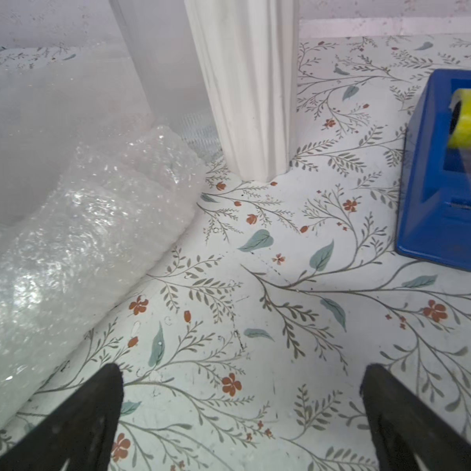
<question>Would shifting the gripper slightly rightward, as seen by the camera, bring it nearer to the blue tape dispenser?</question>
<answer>Yes.</answer>
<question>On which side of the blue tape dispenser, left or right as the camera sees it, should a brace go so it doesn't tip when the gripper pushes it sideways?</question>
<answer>Right.</answer>
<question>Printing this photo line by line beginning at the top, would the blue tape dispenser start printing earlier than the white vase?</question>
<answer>No.</answer>
